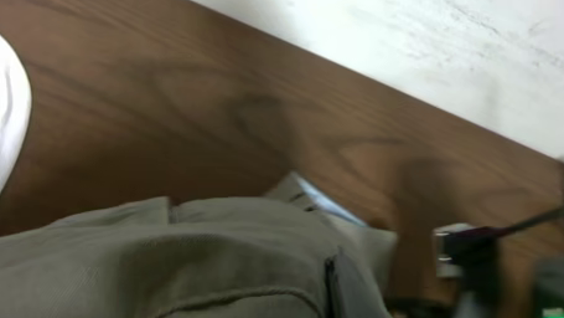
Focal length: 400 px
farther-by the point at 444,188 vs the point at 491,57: 7 centimeters
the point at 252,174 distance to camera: 39 centimeters
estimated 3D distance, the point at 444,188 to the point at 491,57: 16 centimeters
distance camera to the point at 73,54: 37 centimeters
